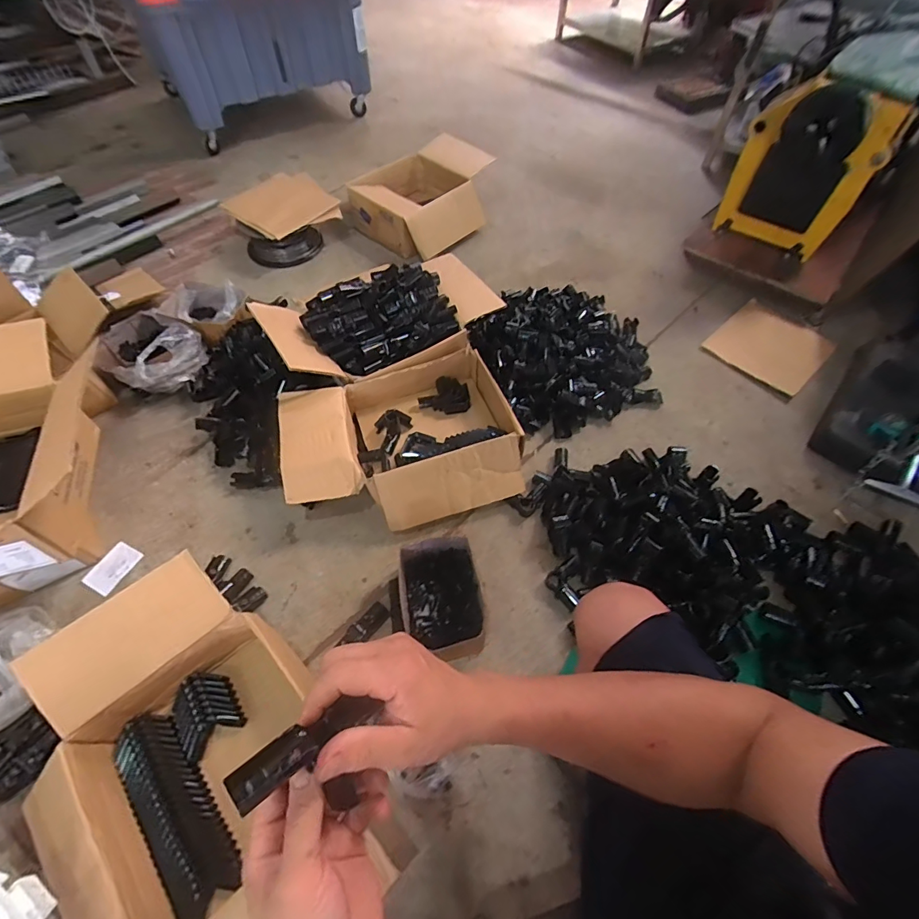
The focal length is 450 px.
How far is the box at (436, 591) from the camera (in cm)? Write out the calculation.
Edges: (441, 537), (441, 659)
True size ≈ 22.5 cm
Apparent size = 659 - 537 = 122 px
Depth = focal length × true size / apparent size = 450 × 22.5 / 122 = 83.0 cm
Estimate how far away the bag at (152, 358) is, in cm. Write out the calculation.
Edges: (96, 355), (208, 355)
True size ≈ 27.7 cm
Apparent size = 208 - 96 = 112 px
Depth = focal length × true size / apparent size = 450 × 27.7 / 112 = 111.3 cm
